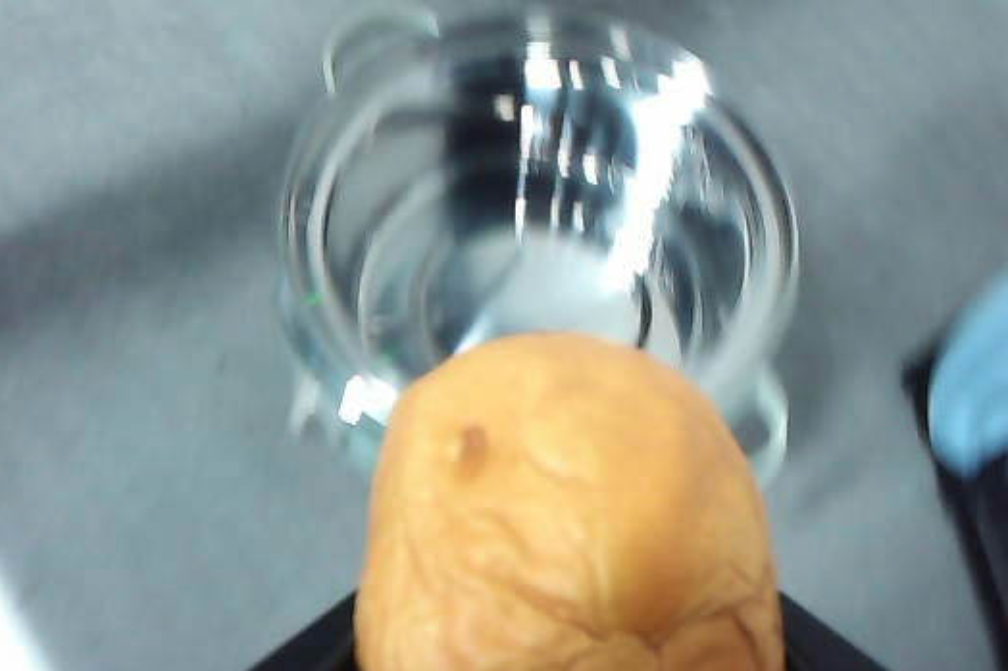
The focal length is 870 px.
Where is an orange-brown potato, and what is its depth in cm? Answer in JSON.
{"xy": [574, 668], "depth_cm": 8.1}
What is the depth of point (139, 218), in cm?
53.0
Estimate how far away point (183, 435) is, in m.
0.49
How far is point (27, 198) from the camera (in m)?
0.53
